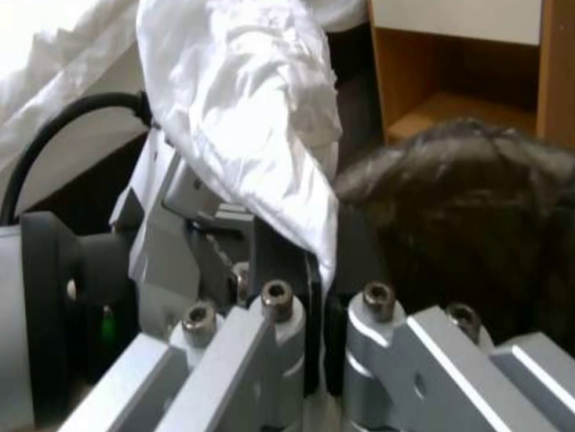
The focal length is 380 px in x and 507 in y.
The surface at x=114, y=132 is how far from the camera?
0.678 m
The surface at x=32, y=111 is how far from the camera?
0.586 m
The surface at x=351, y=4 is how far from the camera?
0.845 m
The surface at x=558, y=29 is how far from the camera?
0.591 m
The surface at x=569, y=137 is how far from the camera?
0.699 m
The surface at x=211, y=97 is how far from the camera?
0.117 m
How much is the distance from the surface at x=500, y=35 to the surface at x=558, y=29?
0.079 m
